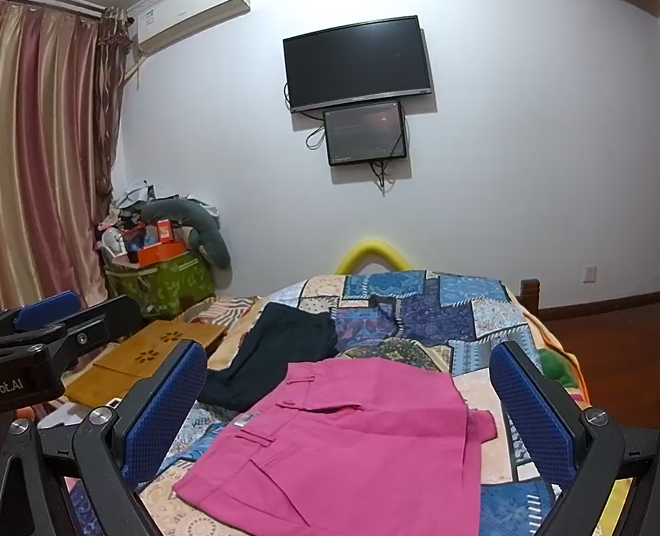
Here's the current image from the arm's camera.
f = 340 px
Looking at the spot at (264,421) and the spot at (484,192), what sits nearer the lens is the spot at (264,421).
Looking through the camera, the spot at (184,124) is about 187 centimeters away.
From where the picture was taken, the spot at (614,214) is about 139 centimeters away.
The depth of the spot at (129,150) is 203 centimeters.
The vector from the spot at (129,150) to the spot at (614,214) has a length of 317 centimeters.
